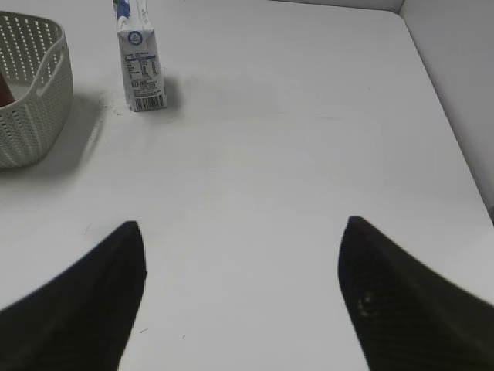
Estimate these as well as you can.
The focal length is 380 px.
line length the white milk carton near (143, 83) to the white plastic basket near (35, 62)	13.1cm.
